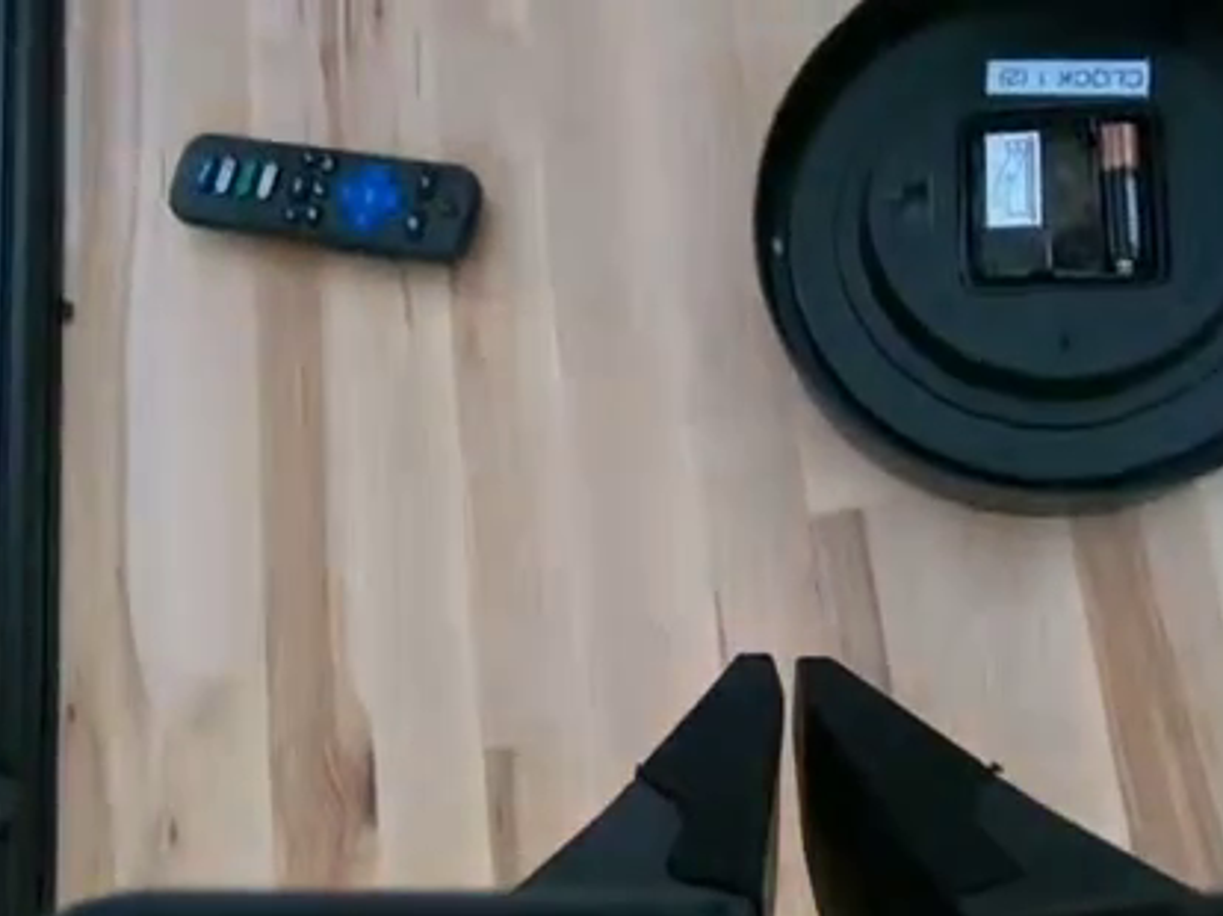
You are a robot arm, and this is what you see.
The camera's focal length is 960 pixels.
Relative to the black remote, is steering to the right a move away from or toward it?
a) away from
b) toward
a
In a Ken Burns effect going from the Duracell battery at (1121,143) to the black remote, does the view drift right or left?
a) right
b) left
b
